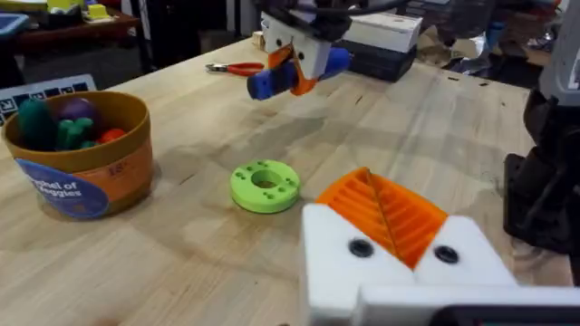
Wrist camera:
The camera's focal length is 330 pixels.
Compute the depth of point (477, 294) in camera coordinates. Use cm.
8.4 cm.

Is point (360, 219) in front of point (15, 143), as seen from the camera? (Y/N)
Y.

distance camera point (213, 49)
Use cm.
255.1 cm.

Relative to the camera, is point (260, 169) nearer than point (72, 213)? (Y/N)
N.

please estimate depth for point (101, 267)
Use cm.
32.4 cm.

